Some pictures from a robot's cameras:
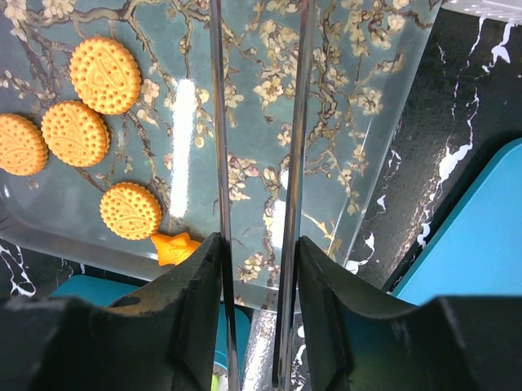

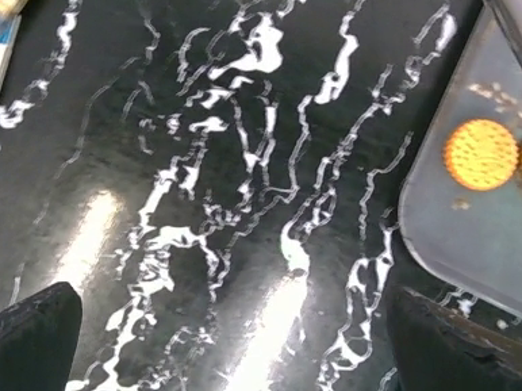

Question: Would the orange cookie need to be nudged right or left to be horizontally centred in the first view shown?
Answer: right

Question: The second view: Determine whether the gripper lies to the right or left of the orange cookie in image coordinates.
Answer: left

